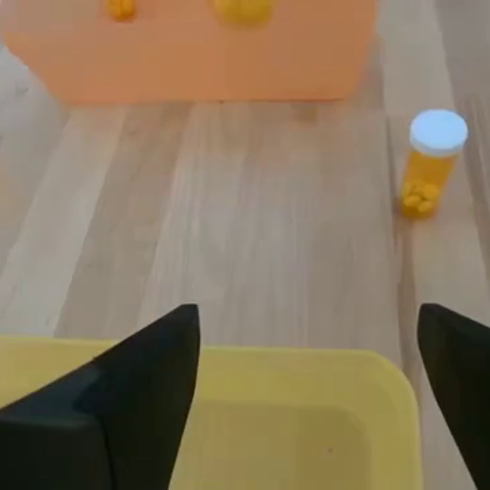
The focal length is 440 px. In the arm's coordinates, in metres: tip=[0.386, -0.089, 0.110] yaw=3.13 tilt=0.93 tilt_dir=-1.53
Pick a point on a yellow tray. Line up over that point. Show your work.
Yellow tray: pixel (302, 422)
Spot straight below the gripper: (311, 423)
Offset right in the picture ≈ -0.004 m
Offset up in the picture ≈ 0.001 m
Picture right, in the arm's axes = (cos(yaw), sin(yaw)) = (cos(3.13), sin(3.13)) = (-1.000, 0.012)
Picture up, in the arm's axes = (-sin(yaw), cos(yaw)) = (-0.012, -1.000)
Move = offset right * picture right + offset up * picture up = -0.004 * (-1.000, 0.012) + 0.001 * (-0.012, -1.000) = (0.004, -0.001) m
Target = tip + move = (0.386, -0.089) + (0.004, -0.001) = (0.390, -0.090) m
Distance to move = sqrt(0.004^2 + (-0.001)^2) = 0.004 m
Lined up before the move (within 0.02 m)? 0.004 < 0.02, so yes
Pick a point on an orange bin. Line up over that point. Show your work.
Orange bin: pixel (173, 55)
Spot straight below the gripper: (311, 423)
Offset right in the picture ≈ -0.080 m
Offset up in the picture ≈ 0.219 m
Picture right, in the arm's axes = (cos(yaw), sin(yaw)) = (cos(3.13), sin(3.13)) = (-1.000, 0.012)
Picture up, in the arm's axes = (-sin(yaw), cos(yaw)) = (-0.012, -1.000)
Move = offset right * picture right + offset up * picture up = -0.080 * (-1.000, 0.012) + 0.219 * (-0.012, -1.000) = (0.077, -0.220) m
Target = tip + move = (0.386, -0.089) + (0.077, -0.220) = (0.463, -0.309) m
Distance to move = sqrt(0.077^2 + (-0.220)^2) = 0.233 m
Lined up before the move (within 0.02 m)? 0.233 >= 0.02, so no
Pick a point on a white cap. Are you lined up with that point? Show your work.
White cap: pixel (438, 128)
Spot straight below the gripper: (311, 423)
Offset right in the picture ≈ 0.067 m
Offset up in the picture ≈ 0.120 m
Picture right, in the arm's axes = (cos(yaw), sin(yaw)) = (cos(3.13), sin(3.13)) = (-1.000, 0.012)
Picture up, in the arm's axes = (-sin(yaw), cos(yaw)) = (-0.012, -1.000)
Move = offset right * picture right + offset up * picture up = 0.067 * (-1.000, 0.012) + 0.120 * (-0.012, -1.000) = (-0.068, -0.119) m
Target = tip + move = (0.386, -0.089) + (-0.068, -0.119) = (0.318, -0.208) m
Distance to move = sqrt((-0.068)^2 + (-0.119)^2) = 0.137 m
Lined up (within 0.02 m)? 0.137 >= 0.02, so no
